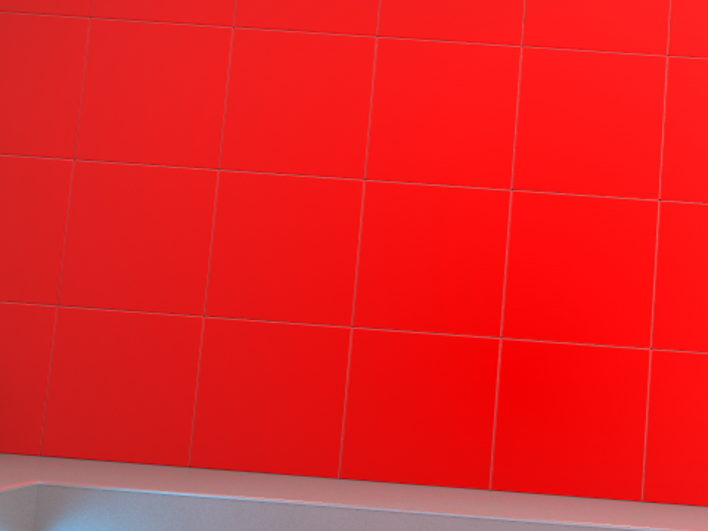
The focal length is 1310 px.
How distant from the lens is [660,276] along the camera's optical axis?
4298 millimetres

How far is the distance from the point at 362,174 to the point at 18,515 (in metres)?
1.59

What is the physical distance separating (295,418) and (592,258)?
1.12m

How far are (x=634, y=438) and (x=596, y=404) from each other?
17cm

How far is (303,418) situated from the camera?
4.41 m

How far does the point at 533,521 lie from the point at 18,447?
1885mm

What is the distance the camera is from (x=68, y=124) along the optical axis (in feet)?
15.1

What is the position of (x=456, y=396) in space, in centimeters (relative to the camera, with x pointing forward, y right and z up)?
(435, 34, -43)

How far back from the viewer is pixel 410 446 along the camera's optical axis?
14.3 ft

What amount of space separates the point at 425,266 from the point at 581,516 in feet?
3.60

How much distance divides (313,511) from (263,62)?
65.7 inches

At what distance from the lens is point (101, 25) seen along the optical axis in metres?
4.61

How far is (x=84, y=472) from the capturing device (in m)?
4.03

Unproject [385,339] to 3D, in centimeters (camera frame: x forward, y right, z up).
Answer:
(439, 11, -25)

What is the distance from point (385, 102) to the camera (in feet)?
14.6

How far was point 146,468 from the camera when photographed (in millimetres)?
4313

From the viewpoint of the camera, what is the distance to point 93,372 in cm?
451

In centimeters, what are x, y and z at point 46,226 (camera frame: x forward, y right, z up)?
(457, -104, 14)
